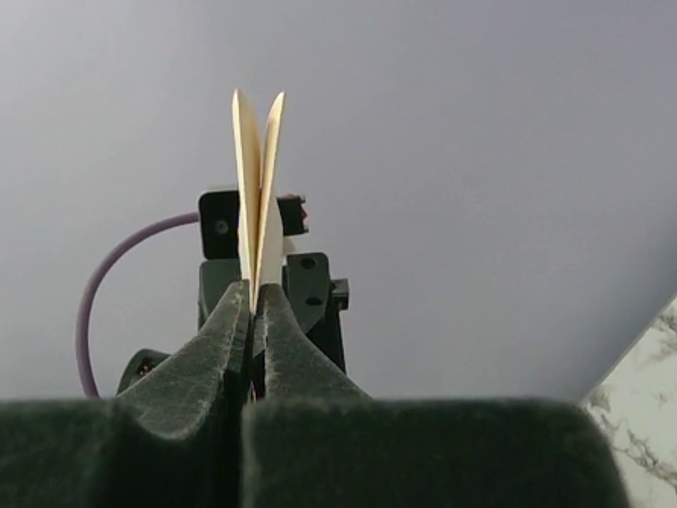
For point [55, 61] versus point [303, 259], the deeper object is point [55, 61].
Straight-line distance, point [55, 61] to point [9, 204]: 18.6 cm.
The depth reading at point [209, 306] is 28.3 cm.
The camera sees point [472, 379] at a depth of 79.5 cm.
